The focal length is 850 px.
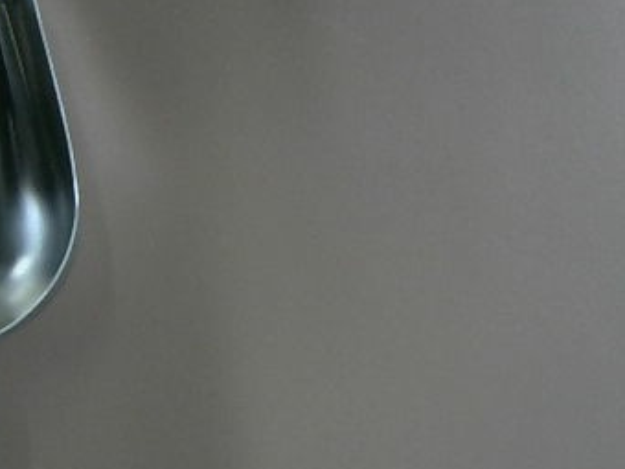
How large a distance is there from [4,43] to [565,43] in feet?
0.716

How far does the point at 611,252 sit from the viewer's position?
0.339 meters

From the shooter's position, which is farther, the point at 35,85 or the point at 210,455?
the point at 210,455

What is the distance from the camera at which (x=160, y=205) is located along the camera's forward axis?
1.123ft

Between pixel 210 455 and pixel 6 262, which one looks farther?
pixel 210 455

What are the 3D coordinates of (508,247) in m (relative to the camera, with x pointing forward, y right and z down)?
(0.340, 0.078, 0.005)

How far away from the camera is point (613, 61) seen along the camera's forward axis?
0.332 m

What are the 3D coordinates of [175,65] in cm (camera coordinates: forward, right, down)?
(33.7, -5.5, -6.8)

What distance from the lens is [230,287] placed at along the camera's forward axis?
1.130ft

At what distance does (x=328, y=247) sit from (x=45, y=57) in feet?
0.435

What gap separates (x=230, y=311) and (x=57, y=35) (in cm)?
13.0

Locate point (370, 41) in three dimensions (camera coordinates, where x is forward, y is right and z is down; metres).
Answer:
(0.334, 0.023, -0.077)

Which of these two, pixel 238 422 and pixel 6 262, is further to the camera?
pixel 238 422

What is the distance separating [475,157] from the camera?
33.7 centimetres

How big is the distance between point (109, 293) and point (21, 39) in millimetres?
105

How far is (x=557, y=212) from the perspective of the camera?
338mm

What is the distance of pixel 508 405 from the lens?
0.345 meters

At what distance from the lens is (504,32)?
1.090ft

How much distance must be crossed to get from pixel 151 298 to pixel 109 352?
0.027 metres

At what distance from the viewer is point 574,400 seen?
13.56 inches

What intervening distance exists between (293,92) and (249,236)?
0.197ft
